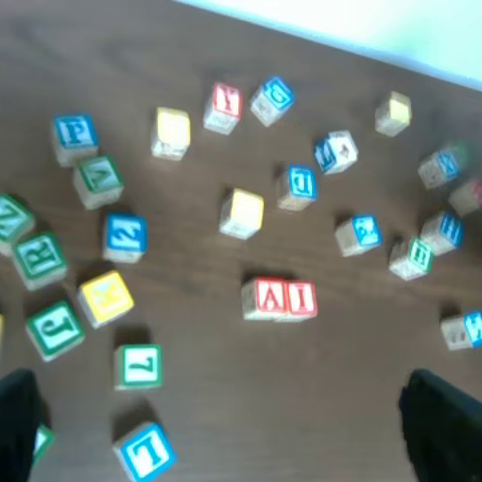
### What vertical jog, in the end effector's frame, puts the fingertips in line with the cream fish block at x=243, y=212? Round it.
8 cm down.

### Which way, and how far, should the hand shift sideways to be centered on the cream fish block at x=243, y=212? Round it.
2 cm right.

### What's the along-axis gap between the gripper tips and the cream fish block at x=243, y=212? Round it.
30 cm.

